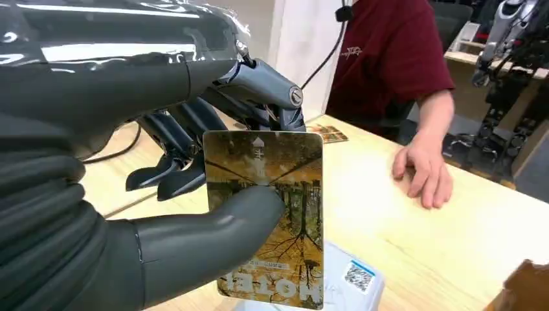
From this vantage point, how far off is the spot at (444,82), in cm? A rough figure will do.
It's 54 centimeters away.
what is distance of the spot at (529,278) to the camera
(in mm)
Its depth is about 156 millimeters.
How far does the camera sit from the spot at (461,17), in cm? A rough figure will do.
About 74 centimeters.
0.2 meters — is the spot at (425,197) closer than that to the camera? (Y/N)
N
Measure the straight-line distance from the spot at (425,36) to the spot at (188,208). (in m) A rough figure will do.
Around 0.55 meters.
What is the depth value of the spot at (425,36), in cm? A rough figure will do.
55 centimeters or so.
